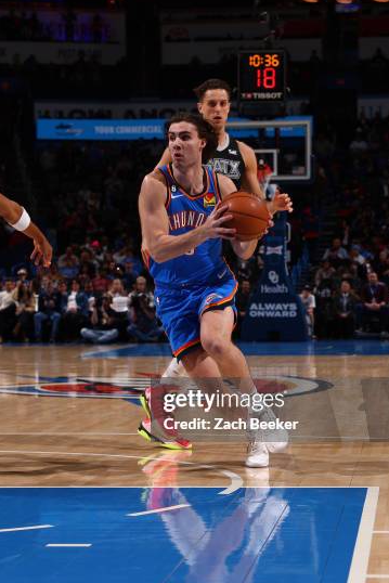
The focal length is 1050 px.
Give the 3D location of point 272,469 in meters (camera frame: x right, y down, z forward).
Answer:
(0.49, 1.12, 6.62)

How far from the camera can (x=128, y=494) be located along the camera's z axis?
5.84 meters

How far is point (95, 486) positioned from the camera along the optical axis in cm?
615

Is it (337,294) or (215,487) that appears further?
(337,294)

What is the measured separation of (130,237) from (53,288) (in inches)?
195

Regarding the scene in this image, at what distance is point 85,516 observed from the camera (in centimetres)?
527

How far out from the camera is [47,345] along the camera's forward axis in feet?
65.2

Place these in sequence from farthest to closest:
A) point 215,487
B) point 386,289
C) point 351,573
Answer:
point 386,289
point 215,487
point 351,573

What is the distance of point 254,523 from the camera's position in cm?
505

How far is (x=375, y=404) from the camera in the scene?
10020mm

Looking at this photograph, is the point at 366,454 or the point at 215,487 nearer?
the point at 215,487

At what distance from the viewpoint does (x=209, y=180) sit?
6.95 meters

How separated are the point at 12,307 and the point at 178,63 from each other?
14449 mm

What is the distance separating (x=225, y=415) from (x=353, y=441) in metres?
1.05

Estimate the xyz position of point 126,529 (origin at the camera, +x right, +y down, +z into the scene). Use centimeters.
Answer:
(-32, 112, 497)

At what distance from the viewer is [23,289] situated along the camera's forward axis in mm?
20445

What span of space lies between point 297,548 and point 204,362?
8.27ft

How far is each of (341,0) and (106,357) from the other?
58.3 feet

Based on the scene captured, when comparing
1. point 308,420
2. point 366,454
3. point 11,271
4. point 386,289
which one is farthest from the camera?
point 11,271

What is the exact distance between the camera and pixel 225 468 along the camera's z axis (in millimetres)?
6682

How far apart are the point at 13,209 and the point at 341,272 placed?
1413 cm

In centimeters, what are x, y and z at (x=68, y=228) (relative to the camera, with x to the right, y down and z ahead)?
(-314, -158, 2633)

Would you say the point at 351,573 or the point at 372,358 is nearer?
the point at 351,573
